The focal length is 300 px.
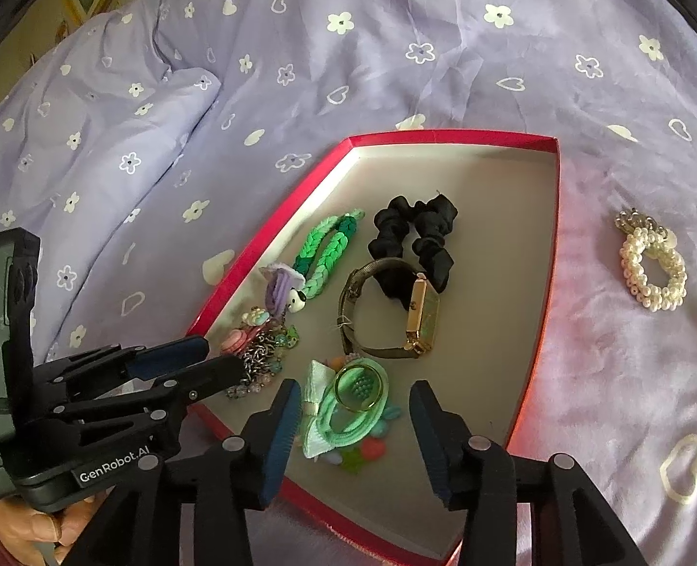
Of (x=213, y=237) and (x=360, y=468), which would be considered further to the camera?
(x=213, y=237)

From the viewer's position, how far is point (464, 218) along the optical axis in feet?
0.645

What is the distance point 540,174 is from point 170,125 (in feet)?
2.102

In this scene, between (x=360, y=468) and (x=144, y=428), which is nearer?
(x=144, y=428)

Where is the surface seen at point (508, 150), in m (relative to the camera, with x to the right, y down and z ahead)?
(0.135, -0.117, 0.212)

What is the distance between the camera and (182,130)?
0.507m

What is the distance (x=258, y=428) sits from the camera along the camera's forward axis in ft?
0.268

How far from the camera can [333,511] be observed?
10.4 cm

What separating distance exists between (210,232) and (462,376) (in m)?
0.287

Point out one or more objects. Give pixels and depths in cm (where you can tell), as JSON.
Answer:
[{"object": "black scrunchie", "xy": [412, 234]}, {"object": "watch", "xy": [421, 312], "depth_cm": 13.9}]

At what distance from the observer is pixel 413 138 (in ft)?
0.854

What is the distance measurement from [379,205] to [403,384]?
15.2 cm

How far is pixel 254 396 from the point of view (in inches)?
6.72

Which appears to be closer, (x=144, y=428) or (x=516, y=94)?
(x=144, y=428)

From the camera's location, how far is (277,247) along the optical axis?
0.821 ft

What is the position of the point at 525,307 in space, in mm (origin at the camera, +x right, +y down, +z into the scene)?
(94, 11, 139)

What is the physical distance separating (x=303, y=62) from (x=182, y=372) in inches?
19.81

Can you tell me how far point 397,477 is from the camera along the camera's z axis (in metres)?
0.113
